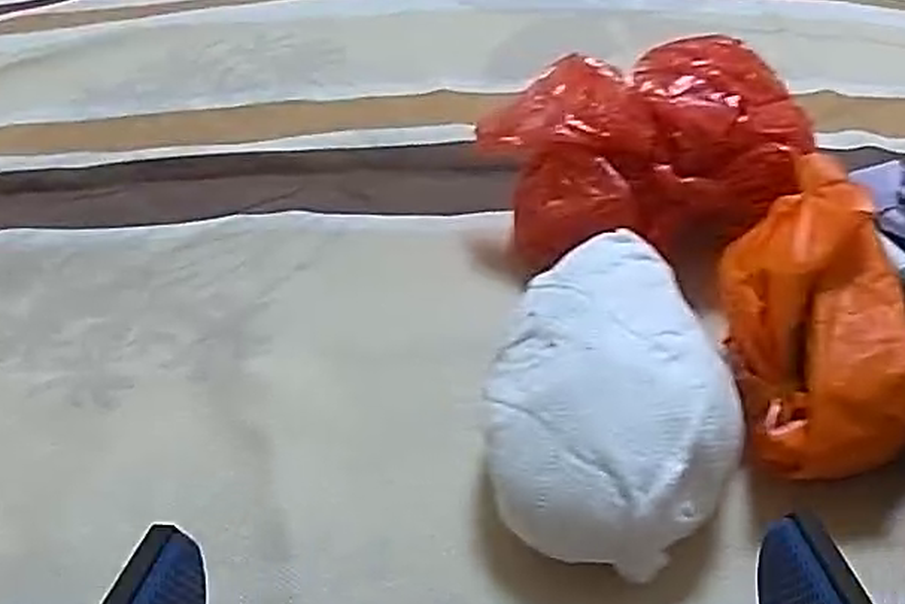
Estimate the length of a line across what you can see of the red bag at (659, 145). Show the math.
Actual size ≈ 6.8 cm
Edges: (523, 167), (810, 122)
Apparent size = √((810 − 523)² + (167 − 122)²) = 291 px
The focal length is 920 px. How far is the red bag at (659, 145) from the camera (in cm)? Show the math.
Depth = focal length × actual size ÷ apparent size = 920 × 6.8 ÷ 291 = 21.5 cm
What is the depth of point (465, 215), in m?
0.229
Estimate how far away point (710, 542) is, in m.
0.162
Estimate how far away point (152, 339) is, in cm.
19.7
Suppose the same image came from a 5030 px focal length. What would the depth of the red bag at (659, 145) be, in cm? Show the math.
Depth = focal length × actual size ÷ apparent size = 5030 × 6.8 ÷ 291 = 117.5 cm
